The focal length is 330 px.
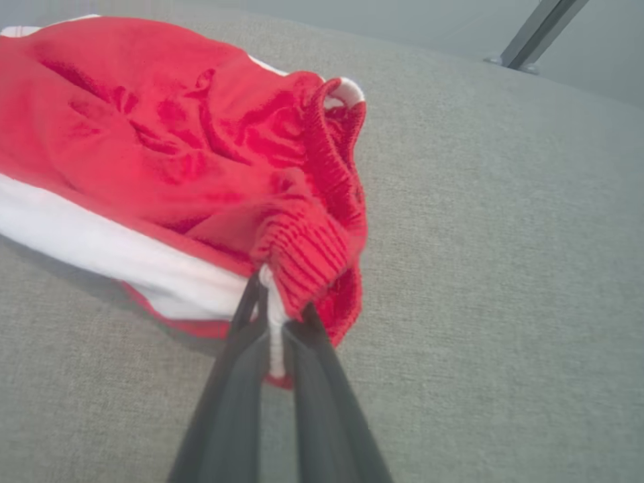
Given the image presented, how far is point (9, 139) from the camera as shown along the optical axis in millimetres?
143

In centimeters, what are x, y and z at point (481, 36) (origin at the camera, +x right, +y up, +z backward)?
(26.4, 33.9, -56.6)

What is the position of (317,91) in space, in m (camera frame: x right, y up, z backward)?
(-0.002, 0.084, -0.186)

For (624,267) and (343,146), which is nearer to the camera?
(343,146)

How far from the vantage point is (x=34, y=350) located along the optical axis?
0.13 m

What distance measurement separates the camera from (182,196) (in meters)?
0.15

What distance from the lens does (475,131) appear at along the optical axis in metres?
0.26

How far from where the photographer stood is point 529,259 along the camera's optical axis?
0.682ft

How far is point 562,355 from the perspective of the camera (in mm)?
184

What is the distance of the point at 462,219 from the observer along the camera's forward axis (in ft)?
0.69

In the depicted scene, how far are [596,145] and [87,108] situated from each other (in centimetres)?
37.4

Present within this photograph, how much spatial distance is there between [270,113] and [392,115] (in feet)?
0.32

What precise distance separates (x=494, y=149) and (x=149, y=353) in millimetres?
256

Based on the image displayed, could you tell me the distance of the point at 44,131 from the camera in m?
0.14

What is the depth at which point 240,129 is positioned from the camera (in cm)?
18.4

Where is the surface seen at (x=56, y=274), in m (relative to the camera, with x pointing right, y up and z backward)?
(-0.126, -0.016, -0.144)

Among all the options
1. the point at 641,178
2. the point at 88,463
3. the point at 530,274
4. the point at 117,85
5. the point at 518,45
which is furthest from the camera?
the point at 518,45

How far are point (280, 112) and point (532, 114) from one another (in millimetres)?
227

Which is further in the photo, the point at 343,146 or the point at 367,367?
the point at 343,146

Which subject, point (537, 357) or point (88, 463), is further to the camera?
point (537, 357)

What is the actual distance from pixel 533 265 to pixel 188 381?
197 mm

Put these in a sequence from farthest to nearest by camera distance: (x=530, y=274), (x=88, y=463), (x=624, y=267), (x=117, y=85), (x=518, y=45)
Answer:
(x=518, y=45)
(x=624, y=267)
(x=530, y=274)
(x=117, y=85)
(x=88, y=463)

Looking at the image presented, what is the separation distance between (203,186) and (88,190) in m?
0.05
